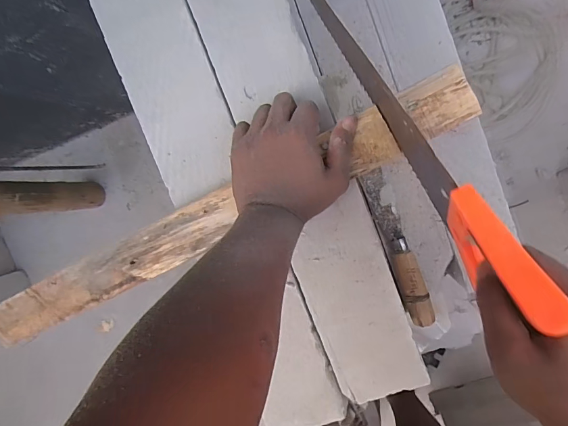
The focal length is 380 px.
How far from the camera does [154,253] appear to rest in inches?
16.07

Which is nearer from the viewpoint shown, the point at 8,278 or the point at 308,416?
the point at 308,416

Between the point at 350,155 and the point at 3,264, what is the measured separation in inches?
43.75

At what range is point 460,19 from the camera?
0.888 m

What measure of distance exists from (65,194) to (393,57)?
0.809 meters

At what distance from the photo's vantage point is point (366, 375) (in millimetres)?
427

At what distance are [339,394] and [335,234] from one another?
189 millimetres

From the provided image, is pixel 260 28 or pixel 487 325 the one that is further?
pixel 260 28

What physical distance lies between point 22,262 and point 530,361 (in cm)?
127.4

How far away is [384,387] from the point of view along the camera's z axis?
425 mm

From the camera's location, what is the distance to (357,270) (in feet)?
1.358

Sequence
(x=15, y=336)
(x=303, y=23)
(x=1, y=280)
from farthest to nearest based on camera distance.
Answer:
(x=1, y=280) > (x=303, y=23) > (x=15, y=336)

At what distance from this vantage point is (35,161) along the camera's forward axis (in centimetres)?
102.8

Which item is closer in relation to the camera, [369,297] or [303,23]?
[369,297]

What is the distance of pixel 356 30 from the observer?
55.4cm

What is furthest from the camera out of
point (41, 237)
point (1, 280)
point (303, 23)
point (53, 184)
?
point (41, 237)

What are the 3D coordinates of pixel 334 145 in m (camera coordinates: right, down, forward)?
(0.046, -0.061, 0.344)

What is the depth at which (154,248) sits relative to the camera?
0.408 meters

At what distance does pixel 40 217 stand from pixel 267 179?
3.543 ft

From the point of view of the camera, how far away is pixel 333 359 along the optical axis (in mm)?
433

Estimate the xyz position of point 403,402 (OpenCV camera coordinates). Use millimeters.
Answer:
(301, 476, 942)

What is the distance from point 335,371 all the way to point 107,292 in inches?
10.53

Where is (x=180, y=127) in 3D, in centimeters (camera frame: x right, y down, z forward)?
(-11.2, -9.3, 41.8)
